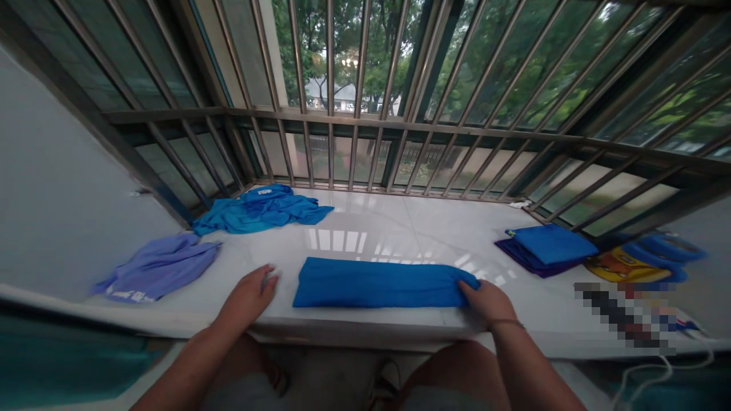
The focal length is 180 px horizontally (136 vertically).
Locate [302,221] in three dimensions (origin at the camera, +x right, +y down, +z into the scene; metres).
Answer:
(-0.223, 0.108, 0.683)

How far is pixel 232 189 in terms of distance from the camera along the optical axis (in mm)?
830

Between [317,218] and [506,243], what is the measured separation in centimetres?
71.5

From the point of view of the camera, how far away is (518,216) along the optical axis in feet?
3.065

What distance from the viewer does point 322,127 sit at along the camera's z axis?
74.6 cm

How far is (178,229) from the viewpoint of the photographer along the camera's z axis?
1.993 feet

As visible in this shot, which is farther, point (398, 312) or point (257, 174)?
point (257, 174)

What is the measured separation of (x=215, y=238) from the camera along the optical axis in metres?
0.584

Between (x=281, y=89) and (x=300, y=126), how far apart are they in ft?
5.378

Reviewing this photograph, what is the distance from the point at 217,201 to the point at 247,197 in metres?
0.147

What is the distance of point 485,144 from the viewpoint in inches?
30.54

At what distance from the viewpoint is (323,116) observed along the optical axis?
675 millimetres

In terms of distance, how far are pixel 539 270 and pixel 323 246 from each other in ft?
4.101

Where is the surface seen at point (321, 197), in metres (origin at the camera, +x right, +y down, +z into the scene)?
(-0.220, -0.017, 0.993)

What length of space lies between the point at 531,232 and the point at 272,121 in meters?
1.172

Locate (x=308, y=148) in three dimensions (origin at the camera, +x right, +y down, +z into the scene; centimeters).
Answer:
(-22.6, -29.6, 77.5)

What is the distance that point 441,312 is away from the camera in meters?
0.421

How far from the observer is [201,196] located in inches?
25.79

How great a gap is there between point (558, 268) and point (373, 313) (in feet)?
2.031
